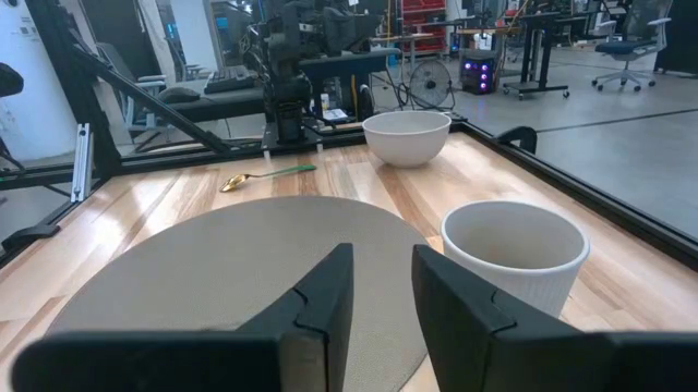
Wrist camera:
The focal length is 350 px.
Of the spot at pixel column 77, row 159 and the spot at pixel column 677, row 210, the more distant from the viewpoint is the spot at pixel column 677, row 210.
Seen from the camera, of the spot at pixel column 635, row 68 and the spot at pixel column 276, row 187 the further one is the spot at pixel column 635, row 68.
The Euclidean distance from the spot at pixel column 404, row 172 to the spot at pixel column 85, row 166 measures fifty-six centimetres.
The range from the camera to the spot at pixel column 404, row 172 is fifty-nine centimetres.
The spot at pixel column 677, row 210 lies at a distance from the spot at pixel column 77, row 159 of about two hundred fifty-five centimetres.
